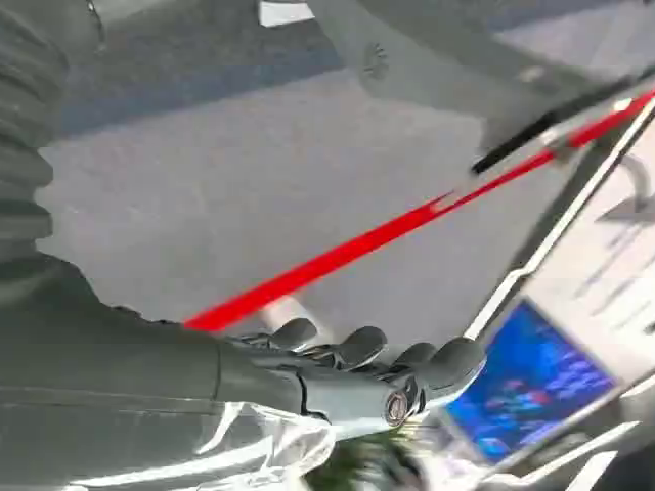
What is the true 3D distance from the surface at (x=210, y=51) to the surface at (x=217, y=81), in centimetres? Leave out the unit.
9.4
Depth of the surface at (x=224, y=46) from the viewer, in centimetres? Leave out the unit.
129.4
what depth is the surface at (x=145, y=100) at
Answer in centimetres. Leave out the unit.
127.8
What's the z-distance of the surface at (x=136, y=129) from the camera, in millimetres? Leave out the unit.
1321
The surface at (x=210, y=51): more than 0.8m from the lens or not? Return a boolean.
true
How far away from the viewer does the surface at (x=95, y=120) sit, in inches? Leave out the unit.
48.7
